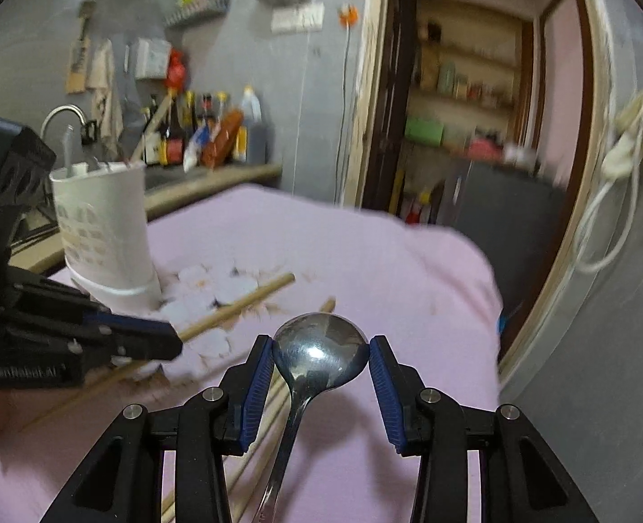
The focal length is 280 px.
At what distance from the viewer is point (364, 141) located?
0.730 metres

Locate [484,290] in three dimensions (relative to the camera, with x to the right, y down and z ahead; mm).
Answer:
(195, 34, 289)

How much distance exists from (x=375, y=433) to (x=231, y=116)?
840 mm

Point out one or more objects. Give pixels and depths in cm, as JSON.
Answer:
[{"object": "white holder", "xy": [105, 231], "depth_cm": 17.6}, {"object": "spoon", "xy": [321, 352], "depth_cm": 11.0}]

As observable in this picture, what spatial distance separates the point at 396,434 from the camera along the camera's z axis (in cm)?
7.0

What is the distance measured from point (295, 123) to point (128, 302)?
0.721 meters

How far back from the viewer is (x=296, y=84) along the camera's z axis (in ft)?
2.301

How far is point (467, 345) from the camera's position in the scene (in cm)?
21.5

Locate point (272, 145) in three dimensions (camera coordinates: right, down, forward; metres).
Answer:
(-0.156, -0.370, 0.817)

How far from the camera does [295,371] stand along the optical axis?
10.5cm

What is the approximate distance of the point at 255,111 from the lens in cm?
70.9

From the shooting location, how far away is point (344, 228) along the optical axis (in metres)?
0.411

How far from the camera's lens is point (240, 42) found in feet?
2.255

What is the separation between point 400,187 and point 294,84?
1.189m

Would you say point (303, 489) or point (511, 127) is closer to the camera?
point (303, 489)

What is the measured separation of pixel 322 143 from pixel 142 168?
0.652 m

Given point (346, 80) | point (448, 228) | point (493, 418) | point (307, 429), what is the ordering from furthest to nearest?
1. point (448, 228)
2. point (346, 80)
3. point (307, 429)
4. point (493, 418)
